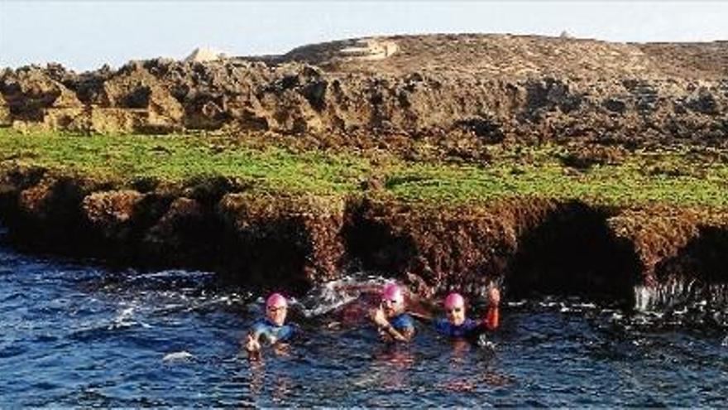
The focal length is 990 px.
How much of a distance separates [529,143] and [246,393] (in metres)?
19.5

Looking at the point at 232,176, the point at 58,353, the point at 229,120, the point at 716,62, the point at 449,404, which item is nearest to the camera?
the point at 449,404

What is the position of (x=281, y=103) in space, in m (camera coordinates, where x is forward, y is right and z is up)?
(42.16, -3.50, 4.33)

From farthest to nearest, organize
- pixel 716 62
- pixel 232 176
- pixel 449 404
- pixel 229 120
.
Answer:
pixel 716 62 > pixel 229 120 > pixel 232 176 > pixel 449 404

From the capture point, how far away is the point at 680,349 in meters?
17.4

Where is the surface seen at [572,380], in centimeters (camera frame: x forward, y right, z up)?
(1591, 335, -282)

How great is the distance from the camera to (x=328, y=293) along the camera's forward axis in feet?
66.9

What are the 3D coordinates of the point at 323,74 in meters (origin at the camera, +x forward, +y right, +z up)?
(49.16, -2.03, 6.49)

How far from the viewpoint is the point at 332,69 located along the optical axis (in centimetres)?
6594

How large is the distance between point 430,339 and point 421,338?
174 millimetres

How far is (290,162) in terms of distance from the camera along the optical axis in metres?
28.2

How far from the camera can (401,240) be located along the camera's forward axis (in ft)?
67.8

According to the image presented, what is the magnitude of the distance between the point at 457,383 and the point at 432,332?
9.97ft

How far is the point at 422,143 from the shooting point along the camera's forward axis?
1335 inches

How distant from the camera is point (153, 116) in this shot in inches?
1623

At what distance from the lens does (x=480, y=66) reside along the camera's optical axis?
65625 millimetres

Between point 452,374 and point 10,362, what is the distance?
25.4 ft

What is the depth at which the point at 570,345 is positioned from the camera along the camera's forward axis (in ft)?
58.3

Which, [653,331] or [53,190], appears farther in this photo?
[53,190]

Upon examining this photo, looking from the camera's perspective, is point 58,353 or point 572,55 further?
point 572,55

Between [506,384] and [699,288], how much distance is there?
6184 millimetres

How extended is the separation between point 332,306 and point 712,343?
7.27 metres

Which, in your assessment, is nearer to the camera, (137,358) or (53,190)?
(137,358)
